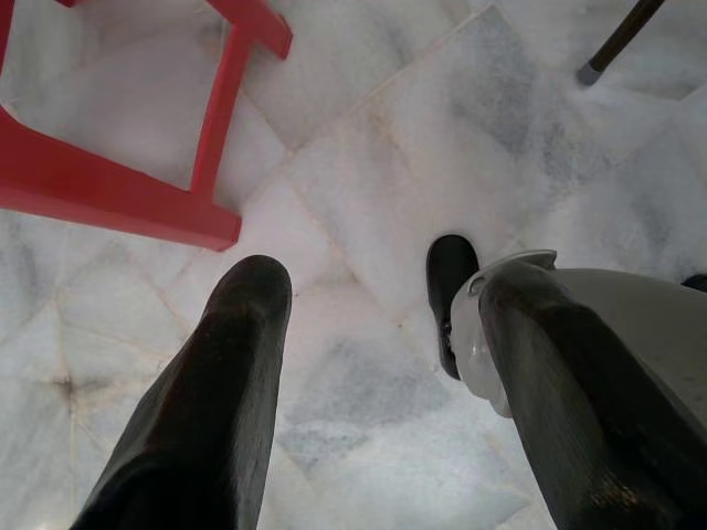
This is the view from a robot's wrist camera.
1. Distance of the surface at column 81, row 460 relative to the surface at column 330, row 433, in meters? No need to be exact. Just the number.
0.41
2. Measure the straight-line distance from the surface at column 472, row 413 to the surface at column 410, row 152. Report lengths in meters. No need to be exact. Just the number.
0.37
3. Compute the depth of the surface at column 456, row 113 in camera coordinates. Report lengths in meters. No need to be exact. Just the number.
0.61
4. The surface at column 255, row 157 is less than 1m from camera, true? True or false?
True
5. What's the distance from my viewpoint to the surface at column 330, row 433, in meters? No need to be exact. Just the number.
0.66
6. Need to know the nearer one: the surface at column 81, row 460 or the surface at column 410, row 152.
surface at column 410, row 152
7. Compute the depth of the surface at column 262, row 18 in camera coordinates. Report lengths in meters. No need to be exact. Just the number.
0.55
